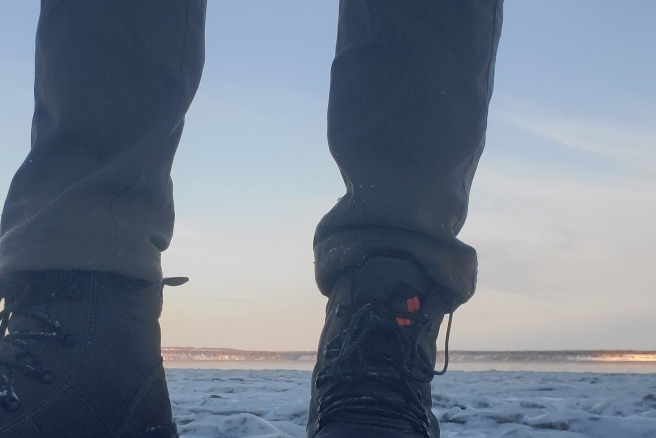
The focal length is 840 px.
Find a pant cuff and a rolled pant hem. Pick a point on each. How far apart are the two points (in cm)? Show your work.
Pant cuff: pixel (399, 245), depth ≈ 69.4 cm
Rolled pant hem: pixel (78, 256), depth ≈ 65.7 cm
Gap across the image ≈ 25.5 cm
Depth gap = 69.4 − 65.7 = 3.7 cm
Distance = √(gap across the image² + depth gap²) = √(25.5² + 3.7²) = 25.8 cm
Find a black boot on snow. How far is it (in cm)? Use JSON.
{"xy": [8, 410], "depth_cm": 60.7}
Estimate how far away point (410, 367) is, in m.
0.676
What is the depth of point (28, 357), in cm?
63.6
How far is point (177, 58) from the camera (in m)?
0.693
